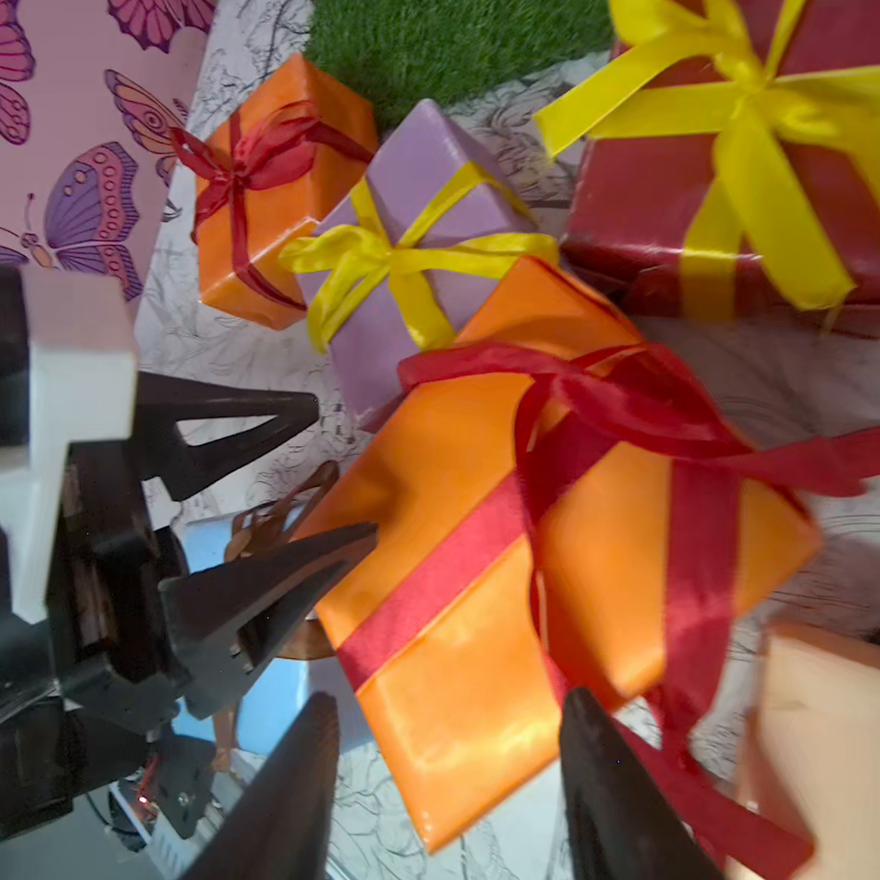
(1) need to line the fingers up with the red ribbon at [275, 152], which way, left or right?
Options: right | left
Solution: left
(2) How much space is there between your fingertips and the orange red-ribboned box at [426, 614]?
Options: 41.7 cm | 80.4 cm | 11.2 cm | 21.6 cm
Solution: 11.2 cm
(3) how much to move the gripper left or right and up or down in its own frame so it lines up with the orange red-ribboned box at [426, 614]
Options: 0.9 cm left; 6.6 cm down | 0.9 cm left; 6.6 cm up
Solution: 0.9 cm left; 6.6 cm down
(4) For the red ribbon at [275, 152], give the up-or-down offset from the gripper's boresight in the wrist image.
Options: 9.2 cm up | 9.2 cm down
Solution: 9.2 cm up
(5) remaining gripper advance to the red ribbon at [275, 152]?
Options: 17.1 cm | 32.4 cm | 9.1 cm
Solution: 32.4 cm
